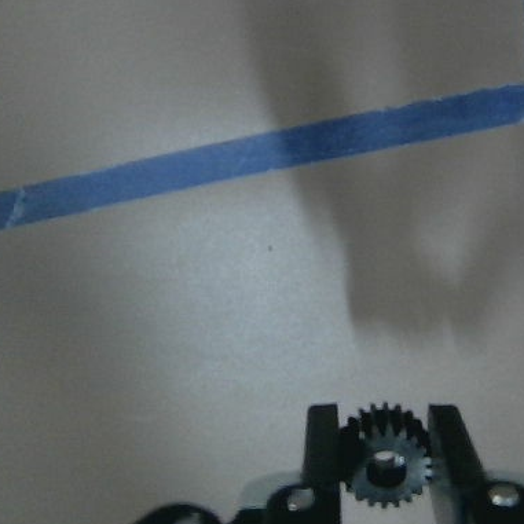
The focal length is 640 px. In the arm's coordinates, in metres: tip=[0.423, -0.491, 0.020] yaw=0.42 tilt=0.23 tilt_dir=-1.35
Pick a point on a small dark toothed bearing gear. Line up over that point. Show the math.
Small dark toothed bearing gear: pixel (388, 469)
Going straight down, the gripper lands at: (382, 444)
Gap right in the picture ≈ 0.002 m
Gap up in the picture ≈ 0.000 m
Picture right, in the arm's axes = (cos(yaw), sin(yaw)) = (cos(0.42), sin(0.42)) = (0.913, 0.408)
Picture up, in the arm's axes = (-sin(yaw), cos(yaw)) = (-0.408, 0.913)
Move = gap right × picture right + gap up × picture up = 0.002 × (0.913, 0.408) + 0.000 × (-0.408, 0.913) = (0.002, 0.001) m
Goal = tip + move = (0.423, -0.491) + (0.002, 0.001) = (0.425, -0.490) m
Distance to move = √(0.002² + 0.001²) = 0.002 m
Lined up already (within 0.02 m)? 0.002 < 0.02, so yes
